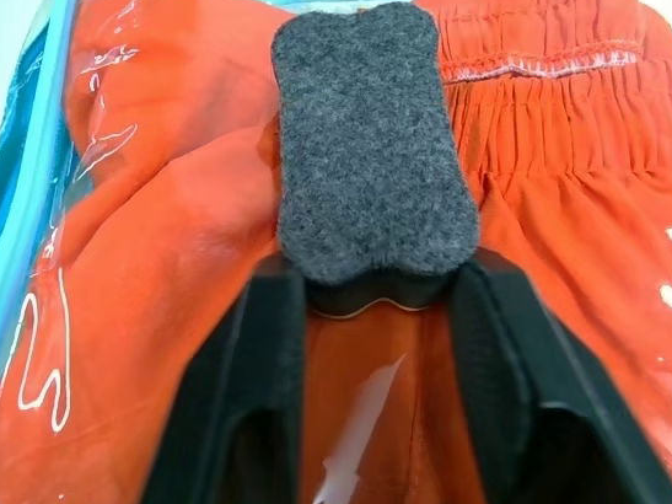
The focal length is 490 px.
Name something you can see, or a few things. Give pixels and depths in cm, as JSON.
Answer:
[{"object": "orange cloth", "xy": [573, 180], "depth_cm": 10.1}]

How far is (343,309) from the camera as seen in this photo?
0.094 metres

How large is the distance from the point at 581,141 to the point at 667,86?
0.026m

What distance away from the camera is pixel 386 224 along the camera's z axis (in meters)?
0.085

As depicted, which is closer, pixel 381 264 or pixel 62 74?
pixel 381 264

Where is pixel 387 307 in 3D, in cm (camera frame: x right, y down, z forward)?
(1.0, 1.1, 9.8)

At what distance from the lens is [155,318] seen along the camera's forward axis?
0.285ft

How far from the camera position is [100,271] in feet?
0.289

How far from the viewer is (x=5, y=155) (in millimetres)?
120

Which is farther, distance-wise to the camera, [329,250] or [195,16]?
[195,16]

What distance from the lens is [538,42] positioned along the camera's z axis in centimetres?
11.4

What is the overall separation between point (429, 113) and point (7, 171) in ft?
0.331

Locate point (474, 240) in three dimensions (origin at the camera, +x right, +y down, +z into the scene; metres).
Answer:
(0.024, -0.002, 0.083)

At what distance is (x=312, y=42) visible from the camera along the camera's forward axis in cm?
10.0

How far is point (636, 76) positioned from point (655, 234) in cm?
4.0

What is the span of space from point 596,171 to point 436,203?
4.1 centimetres

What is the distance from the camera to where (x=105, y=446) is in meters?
0.078

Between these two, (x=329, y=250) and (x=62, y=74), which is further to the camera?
(x=62, y=74)
